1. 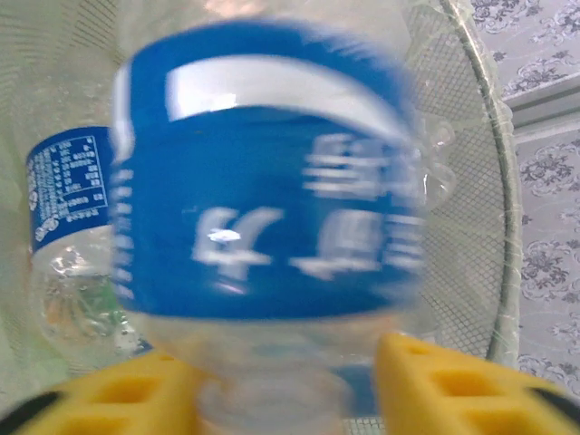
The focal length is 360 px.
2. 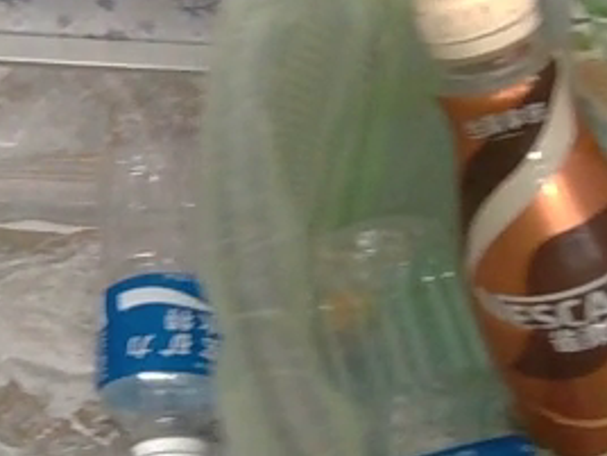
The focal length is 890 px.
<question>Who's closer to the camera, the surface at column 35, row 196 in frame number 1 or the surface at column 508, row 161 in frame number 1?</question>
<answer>Comparing the surface at column 35, row 196 in frame number 1 with the surface at column 508, row 161 in frame number 1, the nearer to the camera is the surface at column 35, row 196 in frame number 1.</answer>
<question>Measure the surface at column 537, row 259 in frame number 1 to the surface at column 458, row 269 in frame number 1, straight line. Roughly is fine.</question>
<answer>The straight-line distance between the surface at column 537, row 259 in frame number 1 and the surface at column 458, row 269 in frame number 1 is 21 centimeters.</answer>
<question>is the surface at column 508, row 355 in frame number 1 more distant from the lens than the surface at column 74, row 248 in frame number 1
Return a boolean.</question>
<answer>True</answer>
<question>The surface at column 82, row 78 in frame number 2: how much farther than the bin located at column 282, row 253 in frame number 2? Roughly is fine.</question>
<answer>The camera's distance to the surface at column 82, row 78 in frame number 2 is greater than its distance to the bin located at column 282, row 253 in frame number 2 by 36 centimeters.</answer>
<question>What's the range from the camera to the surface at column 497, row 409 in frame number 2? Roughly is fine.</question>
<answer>From where the picture was taken, the surface at column 497, row 409 in frame number 2 is about 29 centimeters away.</answer>
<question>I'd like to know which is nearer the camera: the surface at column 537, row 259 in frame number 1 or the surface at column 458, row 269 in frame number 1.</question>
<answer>Looking at the surface at column 537, row 259 in frame number 1 and the surface at column 458, row 269 in frame number 1, the camera sits closer to the surface at column 458, row 269 in frame number 1.</answer>
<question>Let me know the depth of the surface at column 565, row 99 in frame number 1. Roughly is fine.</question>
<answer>The distance from the camera to the surface at column 565, row 99 in frame number 1 is 38 centimeters.</answer>
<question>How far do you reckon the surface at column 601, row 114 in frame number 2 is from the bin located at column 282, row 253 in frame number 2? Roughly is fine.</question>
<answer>The real-world distance between the surface at column 601, row 114 in frame number 2 and the bin located at column 282, row 253 in frame number 2 is approximately 14 centimeters.</answer>
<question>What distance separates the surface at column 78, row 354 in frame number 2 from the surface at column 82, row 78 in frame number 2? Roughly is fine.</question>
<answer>The 3D distance between the surface at column 78, row 354 in frame number 2 and the surface at column 82, row 78 in frame number 2 comes to 17 centimeters.</answer>
